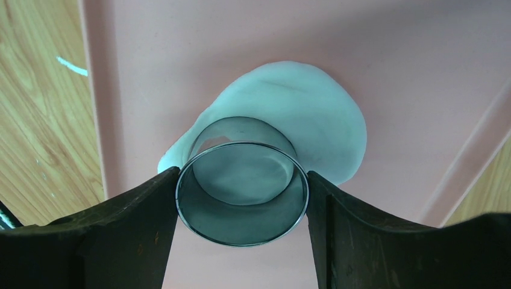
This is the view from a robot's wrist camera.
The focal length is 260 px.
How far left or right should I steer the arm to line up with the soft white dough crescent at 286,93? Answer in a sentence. For the fingers to line up with the soft white dough crescent at 286,93, the hand should shift 24 millimetres right.
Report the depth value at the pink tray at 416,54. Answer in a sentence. Relative to the camera, the pink tray at 416,54 sits at a depth of 131 millimetres.
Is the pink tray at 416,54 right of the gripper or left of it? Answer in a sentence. The lateral correction needed for the pink tray at 416,54 is to the right.
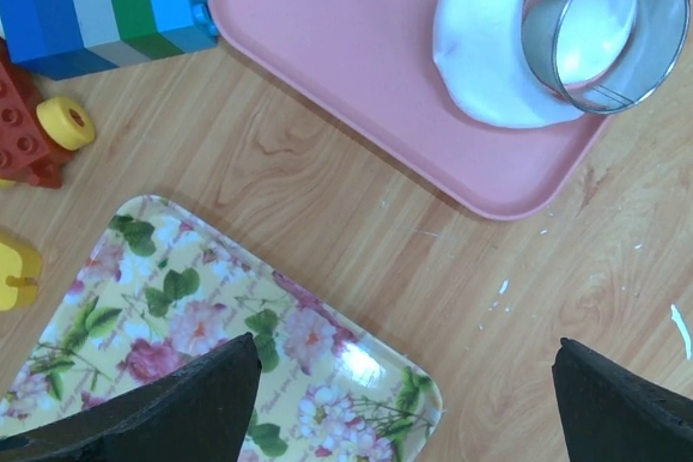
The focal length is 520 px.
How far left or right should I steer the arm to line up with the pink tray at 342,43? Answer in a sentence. For the fingers to line up with the pink tray at 342,43, the hand should shift 37 millimetres left.
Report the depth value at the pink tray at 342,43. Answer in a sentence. Relative to the camera, the pink tray at 342,43 sits at a depth of 284 millimetres.
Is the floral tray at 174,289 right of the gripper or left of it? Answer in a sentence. The lateral correction needed for the floral tray at 174,289 is to the left.
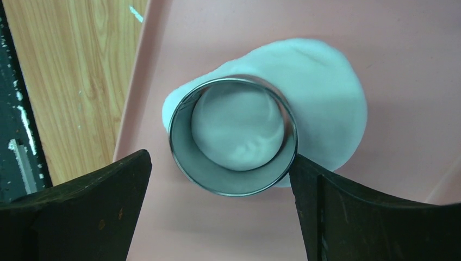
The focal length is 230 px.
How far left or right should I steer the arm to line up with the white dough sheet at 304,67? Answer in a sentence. For the fingers to line up with the white dough sheet at 304,67, the hand should shift 50 millimetres right.
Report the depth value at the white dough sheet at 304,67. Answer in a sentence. Relative to the camera, the white dough sheet at 304,67 sits at a depth of 134 millimetres.
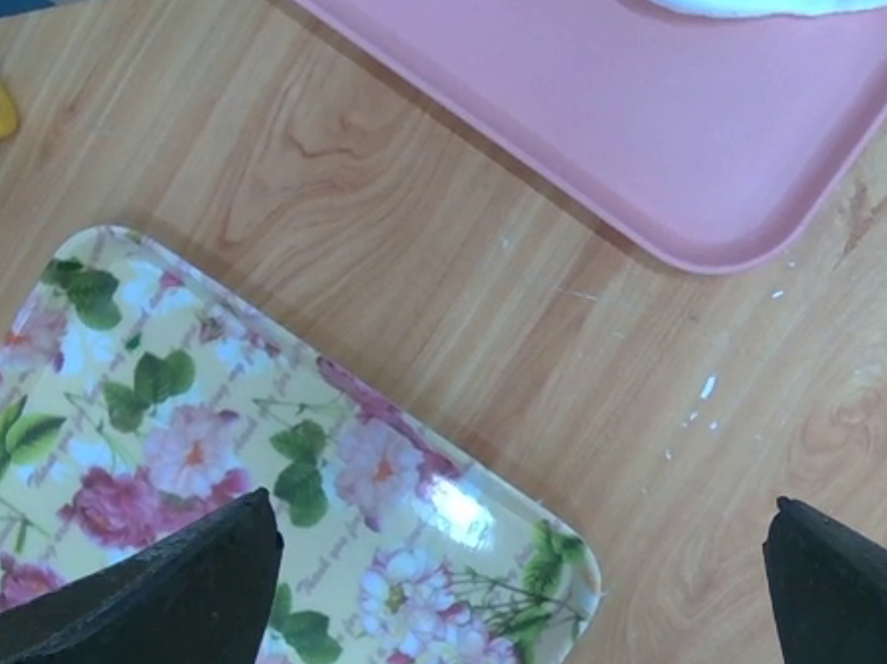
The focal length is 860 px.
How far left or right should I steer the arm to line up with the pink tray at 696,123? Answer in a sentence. For the fingers to line up with the pink tray at 696,123, the hand should shift 55 millimetres right.
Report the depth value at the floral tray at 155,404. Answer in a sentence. Relative to the camera, the floral tray at 155,404 sits at a depth of 294 millimetres.
